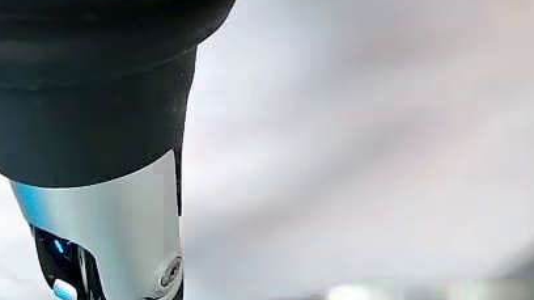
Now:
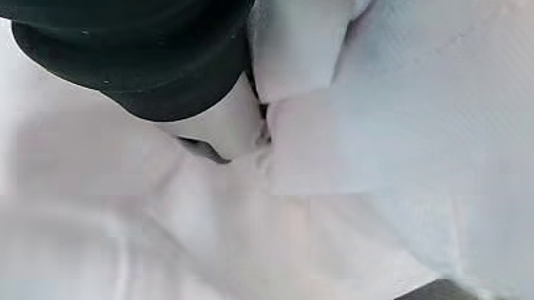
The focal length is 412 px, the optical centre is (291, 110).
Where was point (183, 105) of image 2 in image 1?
on the gripper
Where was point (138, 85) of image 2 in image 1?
on the gripper
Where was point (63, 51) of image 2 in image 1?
on the gripper
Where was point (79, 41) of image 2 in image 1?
on the gripper
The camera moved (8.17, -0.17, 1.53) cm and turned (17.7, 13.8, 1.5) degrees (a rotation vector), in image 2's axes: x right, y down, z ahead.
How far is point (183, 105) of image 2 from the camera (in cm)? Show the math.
Same point in image 1: it moves with the camera, so can't triangulate
Estimated depth: about 6.7 cm
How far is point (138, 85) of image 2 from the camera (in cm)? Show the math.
Same point in image 1: it moves with the camera, so can't triangulate
Estimated depth: about 6.0 cm
